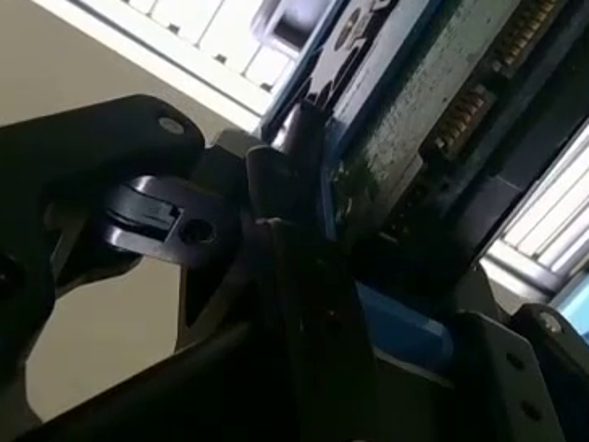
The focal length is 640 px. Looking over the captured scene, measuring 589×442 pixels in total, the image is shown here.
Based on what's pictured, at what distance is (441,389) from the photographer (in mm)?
98

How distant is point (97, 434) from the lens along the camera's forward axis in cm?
6.7

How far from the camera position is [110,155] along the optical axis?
0.325 ft

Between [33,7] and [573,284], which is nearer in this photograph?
[573,284]

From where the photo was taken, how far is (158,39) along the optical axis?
0.470 m

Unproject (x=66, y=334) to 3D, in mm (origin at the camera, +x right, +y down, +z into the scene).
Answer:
(-607, 303, 1752)

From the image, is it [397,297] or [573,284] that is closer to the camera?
[397,297]

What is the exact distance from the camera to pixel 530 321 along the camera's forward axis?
117 millimetres

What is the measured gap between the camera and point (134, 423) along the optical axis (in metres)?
0.070

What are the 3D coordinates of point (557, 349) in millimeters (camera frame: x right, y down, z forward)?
(46, 22, 111)

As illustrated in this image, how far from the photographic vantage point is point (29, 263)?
75 millimetres

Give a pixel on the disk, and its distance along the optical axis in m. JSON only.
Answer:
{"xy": [489, 31], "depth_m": 0.104}

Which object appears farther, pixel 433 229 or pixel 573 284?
pixel 573 284

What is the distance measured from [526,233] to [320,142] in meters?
0.442

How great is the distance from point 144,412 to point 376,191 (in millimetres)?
61

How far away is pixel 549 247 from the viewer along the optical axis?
54.4cm

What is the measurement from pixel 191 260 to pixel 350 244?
28mm
